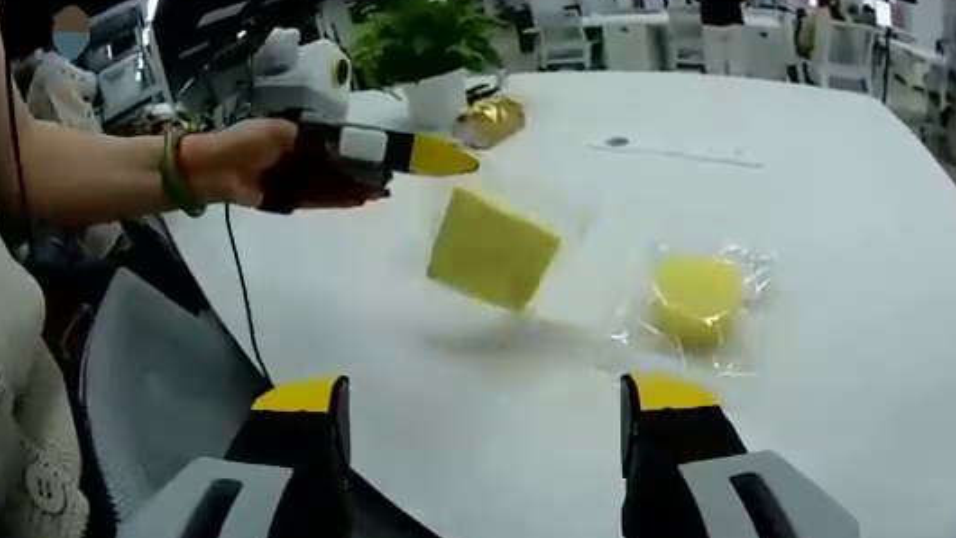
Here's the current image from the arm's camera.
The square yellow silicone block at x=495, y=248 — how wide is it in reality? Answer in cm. 9
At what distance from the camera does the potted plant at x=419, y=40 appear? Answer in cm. 71
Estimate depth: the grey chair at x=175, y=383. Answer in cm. 24
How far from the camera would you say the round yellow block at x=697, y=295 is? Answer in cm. 26
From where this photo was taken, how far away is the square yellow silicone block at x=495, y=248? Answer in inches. 11
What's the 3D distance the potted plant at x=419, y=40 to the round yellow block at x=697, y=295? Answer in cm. 68
